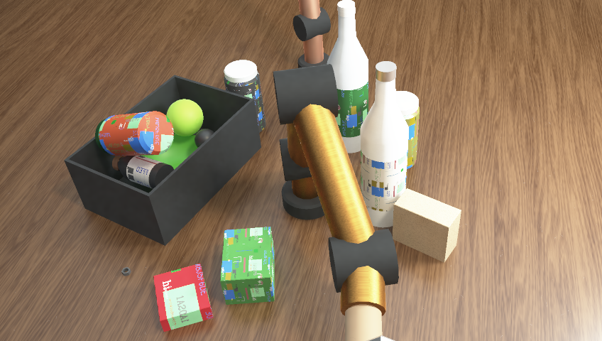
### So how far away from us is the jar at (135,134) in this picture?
Approximately 101 centimeters

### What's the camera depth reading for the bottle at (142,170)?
Approximately 107 centimeters

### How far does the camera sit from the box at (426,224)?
Approximately 96 centimeters

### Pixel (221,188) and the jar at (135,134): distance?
Approximately 22 centimeters

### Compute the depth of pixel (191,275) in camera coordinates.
Approximately 97 centimeters

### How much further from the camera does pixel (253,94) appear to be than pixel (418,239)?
Approximately 22 centimeters

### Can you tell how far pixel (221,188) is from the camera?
Approximately 116 centimeters

